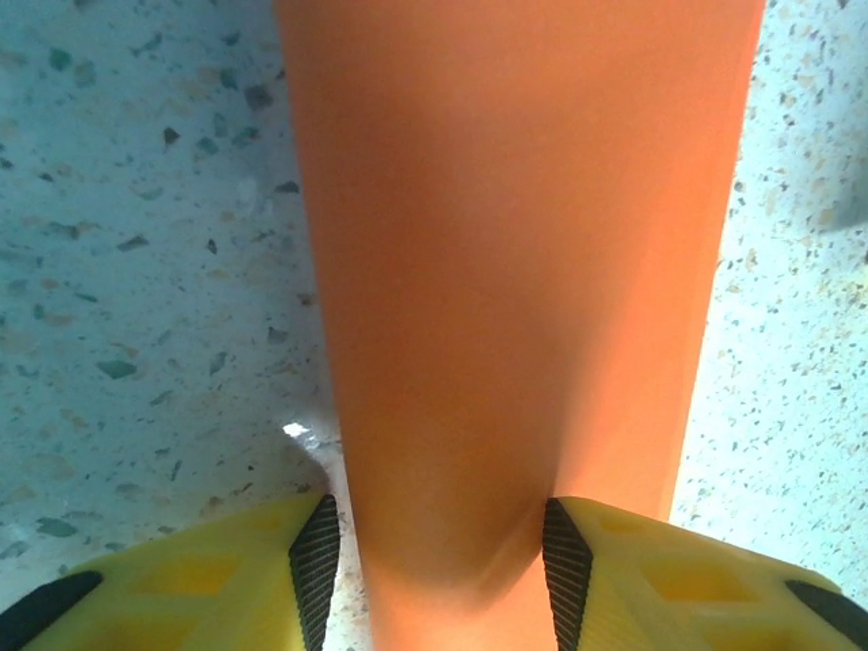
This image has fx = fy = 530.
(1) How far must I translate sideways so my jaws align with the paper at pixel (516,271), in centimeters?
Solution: 1.2 centimeters to the right, roughly.
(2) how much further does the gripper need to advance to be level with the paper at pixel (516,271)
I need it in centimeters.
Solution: Around 1.3 centimeters to go.
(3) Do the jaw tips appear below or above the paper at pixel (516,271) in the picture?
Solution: The jaw tips appear below the paper at pixel (516,271) in the picture.
